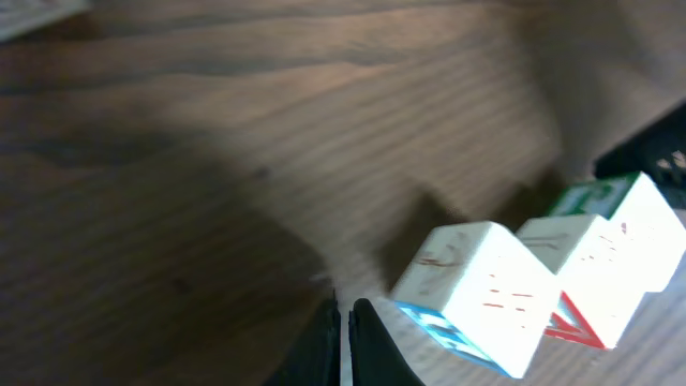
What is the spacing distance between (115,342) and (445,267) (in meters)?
0.087

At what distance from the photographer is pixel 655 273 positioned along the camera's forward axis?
0.379ft

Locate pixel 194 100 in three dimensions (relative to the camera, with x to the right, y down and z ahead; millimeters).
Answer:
(-44, -27, 101)

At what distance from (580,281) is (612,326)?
0.019 m

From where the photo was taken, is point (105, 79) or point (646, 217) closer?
point (105, 79)

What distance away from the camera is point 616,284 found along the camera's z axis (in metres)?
0.108

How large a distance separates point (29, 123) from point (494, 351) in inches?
5.14

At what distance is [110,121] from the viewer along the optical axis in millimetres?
93

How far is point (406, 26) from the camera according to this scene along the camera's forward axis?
13.3cm

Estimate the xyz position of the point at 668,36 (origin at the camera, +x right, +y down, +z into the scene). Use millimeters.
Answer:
(185, -89, 198)

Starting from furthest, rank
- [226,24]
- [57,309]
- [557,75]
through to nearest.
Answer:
[557,75]
[226,24]
[57,309]

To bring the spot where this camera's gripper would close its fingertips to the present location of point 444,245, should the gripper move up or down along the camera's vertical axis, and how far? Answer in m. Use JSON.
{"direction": "up", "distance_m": 0.018}

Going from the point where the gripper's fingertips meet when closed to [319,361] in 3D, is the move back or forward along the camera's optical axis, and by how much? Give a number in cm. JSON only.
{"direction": "back", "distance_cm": 3.4}

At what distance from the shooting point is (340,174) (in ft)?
0.373

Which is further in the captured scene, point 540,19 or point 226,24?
point 540,19

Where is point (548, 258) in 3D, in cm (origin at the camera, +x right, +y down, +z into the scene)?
(6.3, 2.1, 10.8)

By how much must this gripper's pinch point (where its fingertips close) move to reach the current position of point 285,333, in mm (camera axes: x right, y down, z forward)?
(-16, 7, 4)

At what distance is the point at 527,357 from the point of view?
0.091m

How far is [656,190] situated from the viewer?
0.121 metres

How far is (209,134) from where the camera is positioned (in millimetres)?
101

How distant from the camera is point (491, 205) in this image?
13.3 cm

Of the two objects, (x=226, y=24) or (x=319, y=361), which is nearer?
(x=319, y=361)

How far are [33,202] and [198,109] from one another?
1.81 inches

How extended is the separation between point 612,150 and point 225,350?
6.09 inches

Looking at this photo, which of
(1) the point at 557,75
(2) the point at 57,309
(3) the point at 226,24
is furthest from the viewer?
(1) the point at 557,75

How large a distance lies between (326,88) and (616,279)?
0.111 m

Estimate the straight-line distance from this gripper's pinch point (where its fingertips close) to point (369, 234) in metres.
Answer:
0.029
